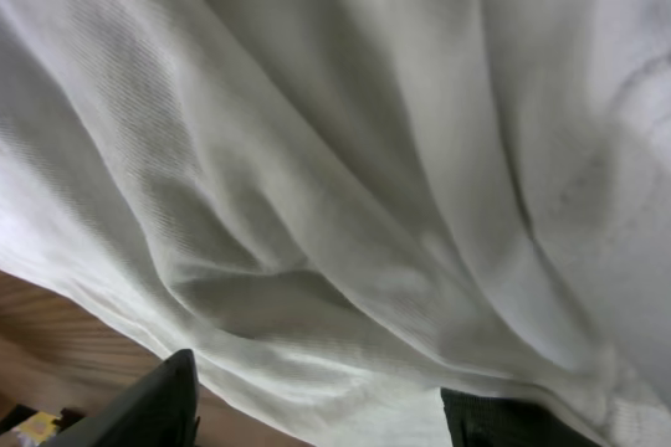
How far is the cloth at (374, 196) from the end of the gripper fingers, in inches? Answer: 1.9
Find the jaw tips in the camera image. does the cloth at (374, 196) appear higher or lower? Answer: higher
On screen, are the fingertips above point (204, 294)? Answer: no
